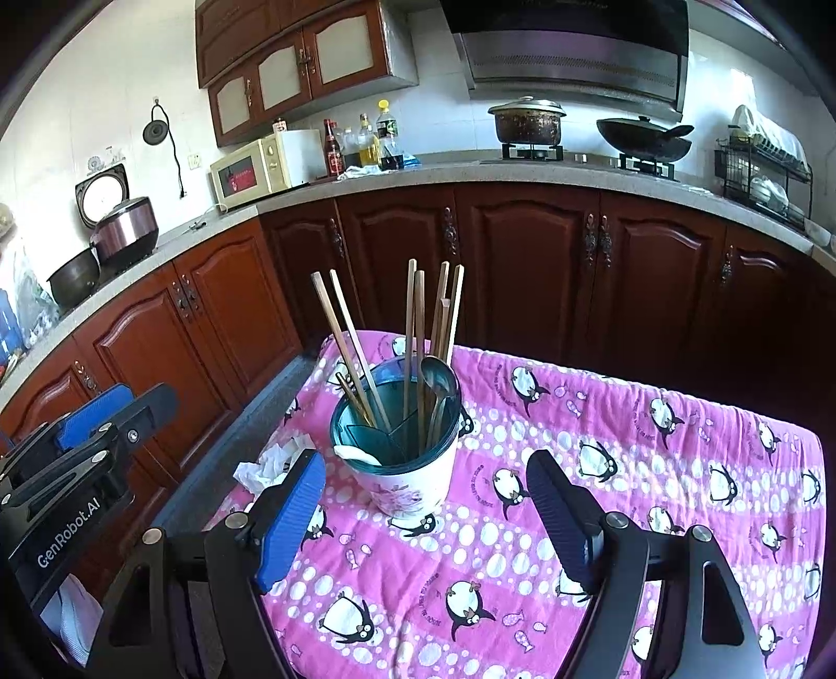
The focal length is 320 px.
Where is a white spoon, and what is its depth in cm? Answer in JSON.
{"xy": [358, 453], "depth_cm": 25.6}
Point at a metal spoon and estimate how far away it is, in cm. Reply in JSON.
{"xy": [438, 379], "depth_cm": 28.2}
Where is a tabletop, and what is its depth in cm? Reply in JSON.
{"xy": [653, 444], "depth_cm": 31.8}
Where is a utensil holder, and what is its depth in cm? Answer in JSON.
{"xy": [403, 470], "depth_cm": 24.8}
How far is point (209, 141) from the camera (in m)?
1.119
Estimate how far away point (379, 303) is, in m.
1.145
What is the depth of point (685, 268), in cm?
64.0
